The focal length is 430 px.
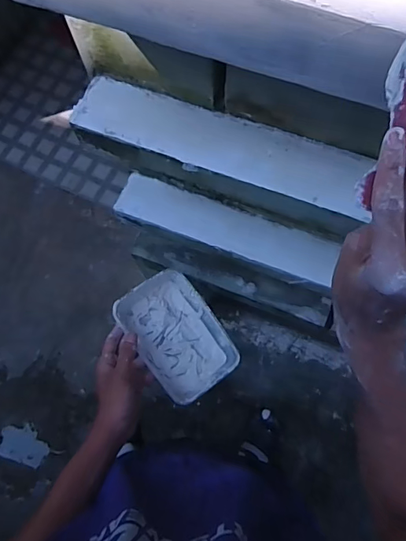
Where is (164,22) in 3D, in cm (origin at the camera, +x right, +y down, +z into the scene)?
(-3.3, -21.6, 37.0)

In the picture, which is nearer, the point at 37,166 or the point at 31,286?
the point at 31,286

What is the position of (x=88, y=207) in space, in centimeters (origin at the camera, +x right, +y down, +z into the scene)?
(-48.2, -26.6, 178.7)

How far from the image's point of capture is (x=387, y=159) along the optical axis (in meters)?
0.262

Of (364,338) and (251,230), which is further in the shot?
(251,230)

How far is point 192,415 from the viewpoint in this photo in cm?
150.5

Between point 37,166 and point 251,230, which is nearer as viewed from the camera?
point 251,230

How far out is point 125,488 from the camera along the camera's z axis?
496 mm

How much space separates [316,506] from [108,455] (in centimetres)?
109.5

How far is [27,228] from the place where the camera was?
1801 millimetres

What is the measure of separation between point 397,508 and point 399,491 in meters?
0.016

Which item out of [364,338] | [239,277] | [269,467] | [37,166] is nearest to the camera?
[364,338]

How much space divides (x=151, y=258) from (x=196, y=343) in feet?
1.802

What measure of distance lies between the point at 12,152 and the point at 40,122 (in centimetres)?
18.7

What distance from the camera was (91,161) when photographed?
1848 mm

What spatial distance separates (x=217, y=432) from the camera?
1.479 meters

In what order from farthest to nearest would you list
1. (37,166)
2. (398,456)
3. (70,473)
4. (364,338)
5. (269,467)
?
1. (37,166)
2. (269,467)
3. (70,473)
4. (398,456)
5. (364,338)

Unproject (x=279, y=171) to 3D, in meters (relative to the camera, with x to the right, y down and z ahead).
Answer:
(0.103, -0.134, 0.577)

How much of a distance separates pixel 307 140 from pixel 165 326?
13.01 inches

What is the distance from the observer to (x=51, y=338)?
161.8cm

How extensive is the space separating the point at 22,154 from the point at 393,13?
1.897m

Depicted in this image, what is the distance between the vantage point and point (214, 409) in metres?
1.502

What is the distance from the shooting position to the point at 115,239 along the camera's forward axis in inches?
69.80
